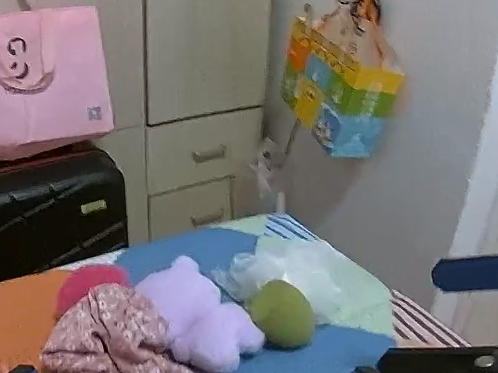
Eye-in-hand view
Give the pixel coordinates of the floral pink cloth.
(118, 372)

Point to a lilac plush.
(203, 319)

